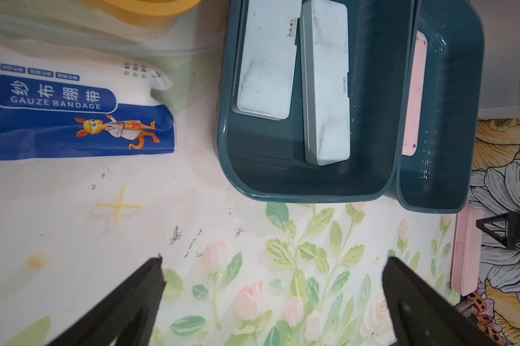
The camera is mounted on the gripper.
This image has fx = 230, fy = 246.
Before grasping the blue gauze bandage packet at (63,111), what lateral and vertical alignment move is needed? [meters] About 0.148 m to the left and 0.034 m up.
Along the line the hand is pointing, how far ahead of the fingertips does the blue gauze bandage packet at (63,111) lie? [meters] 0.090 m.
